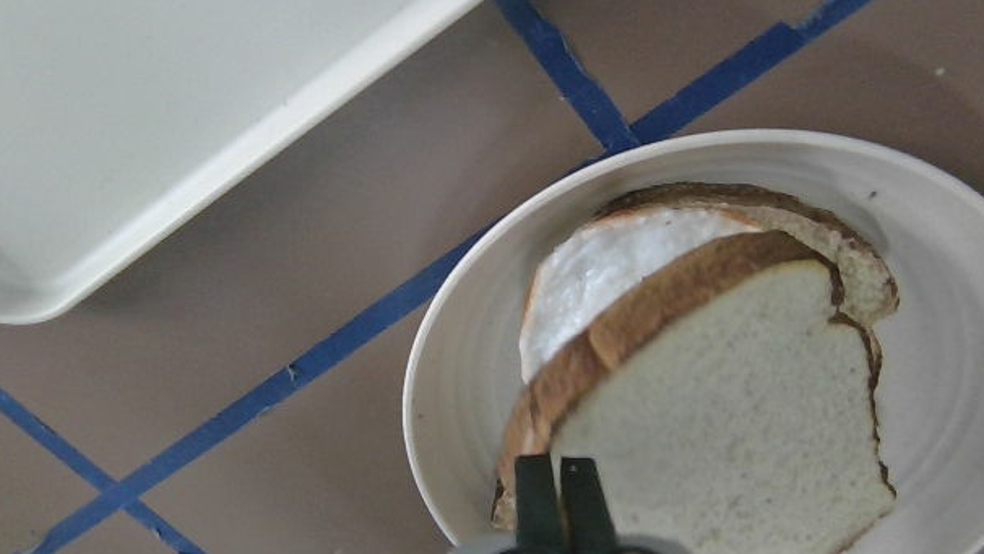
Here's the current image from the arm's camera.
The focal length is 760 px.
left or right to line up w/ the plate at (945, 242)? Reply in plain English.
For alignment with the plate at (945, 242), the direction of travel is right.
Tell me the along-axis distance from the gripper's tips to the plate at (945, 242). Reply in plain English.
Counting only the direction the gripper points, the plate at (945, 242) is ahead of the jaw tips by 5.9 centimetres.
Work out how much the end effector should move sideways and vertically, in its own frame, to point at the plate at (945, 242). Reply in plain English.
The alignment correction needed for the plate at (945, 242) in the gripper frame is 11.4 centimetres right and 4.8 centimetres up.
